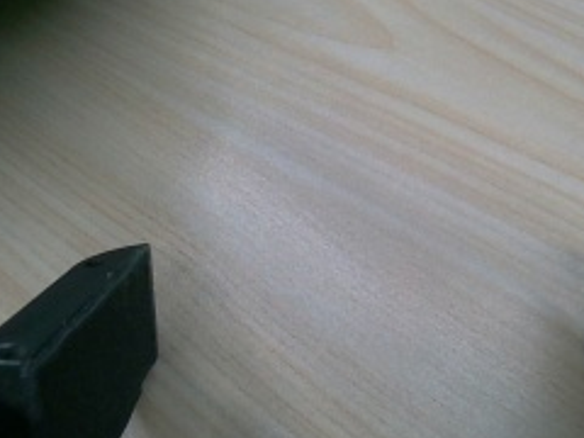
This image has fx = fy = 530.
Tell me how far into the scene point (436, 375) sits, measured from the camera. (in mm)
97 millimetres

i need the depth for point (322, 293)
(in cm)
10.7 centimetres

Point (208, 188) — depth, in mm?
121 millimetres

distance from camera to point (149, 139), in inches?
5.0 inches

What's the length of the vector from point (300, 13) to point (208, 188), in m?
0.062 metres

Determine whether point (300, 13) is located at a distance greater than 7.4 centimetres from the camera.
Yes

